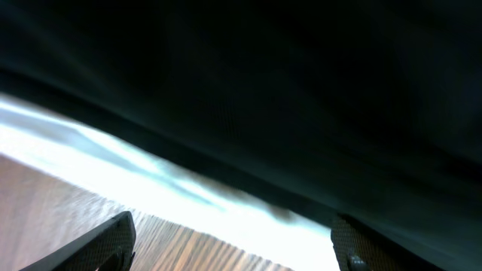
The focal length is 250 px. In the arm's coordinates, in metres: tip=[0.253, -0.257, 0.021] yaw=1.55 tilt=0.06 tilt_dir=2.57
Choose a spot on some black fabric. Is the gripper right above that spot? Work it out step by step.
Black fabric: pixel (309, 98)
Going straight down, the gripper lands at: (236, 183)
Offset right in the image ≈ 0.030 m
Offset up in the image ≈ 0.044 m
Image right, in the arm's axes = (cos(yaw), sin(yaw)) = (cos(1.55), sin(1.55)) = (0.021, 1.000)
Image up, in the arm's axes = (-sin(yaw), cos(yaw)) = (-1.000, 0.021)
Move = offset right × image right + offset up × image up = 0.030 × (0.021, 1.000) + 0.044 × (-1.000, 0.021) = (-0.043, 0.031) m
Goal = tip + move = (0.253, -0.257) + (-0.043, 0.031) = (0.210, -0.226) m
Distance to move = √((-0.043)² + 0.031²) = 0.053 m
Lined up (within 0.02 m)? 0.053 ≥ 0.02, so no
